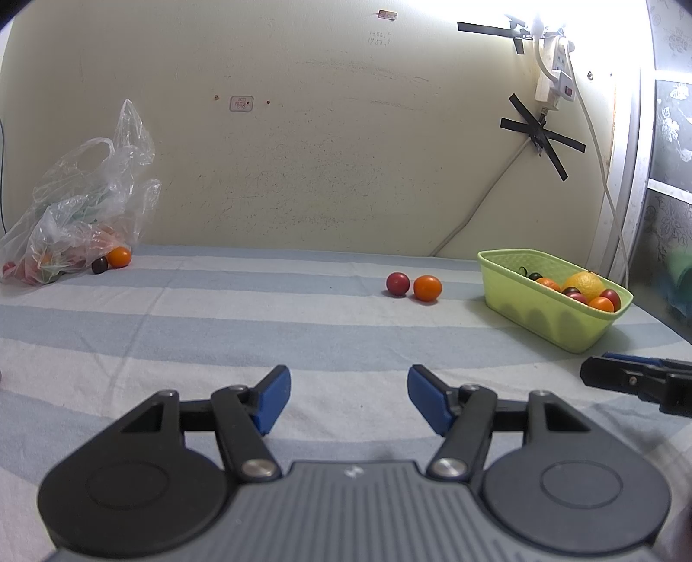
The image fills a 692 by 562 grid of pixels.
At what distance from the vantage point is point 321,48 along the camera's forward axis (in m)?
0.35

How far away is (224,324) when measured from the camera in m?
0.24

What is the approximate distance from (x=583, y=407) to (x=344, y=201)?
401 mm

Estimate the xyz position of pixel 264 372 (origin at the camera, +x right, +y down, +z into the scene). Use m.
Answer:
(-0.058, 0.048, 0.200)

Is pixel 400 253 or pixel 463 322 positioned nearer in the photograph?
pixel 463 322

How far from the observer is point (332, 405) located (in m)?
0.18

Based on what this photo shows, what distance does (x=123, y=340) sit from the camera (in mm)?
200

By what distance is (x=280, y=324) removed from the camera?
255 mm

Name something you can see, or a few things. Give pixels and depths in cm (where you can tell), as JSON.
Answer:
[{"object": "cream wall", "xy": [325, 151], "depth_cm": 42.5}, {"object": "striped cloth", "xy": [260, 329], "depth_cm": 24.6}, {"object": "clear plastic bag", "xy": [78, 203]}, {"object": "red fruit", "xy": [397, 283], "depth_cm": 32.6}, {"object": "orange fruit", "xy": [427, 288], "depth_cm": 32.0}, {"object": "green basket", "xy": [510, 264]}]

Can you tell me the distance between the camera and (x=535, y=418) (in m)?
0.07

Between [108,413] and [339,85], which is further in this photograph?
[339,85]

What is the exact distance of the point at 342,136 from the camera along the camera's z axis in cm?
41.9

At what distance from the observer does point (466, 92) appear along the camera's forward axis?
41.4cm

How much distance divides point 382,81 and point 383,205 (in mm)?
194

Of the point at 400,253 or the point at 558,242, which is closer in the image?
the point at 400,253

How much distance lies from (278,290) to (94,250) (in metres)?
0.24

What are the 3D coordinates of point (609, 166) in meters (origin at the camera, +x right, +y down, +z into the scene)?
(0.573, -0.294, 0.508)

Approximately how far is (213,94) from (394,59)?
265mm
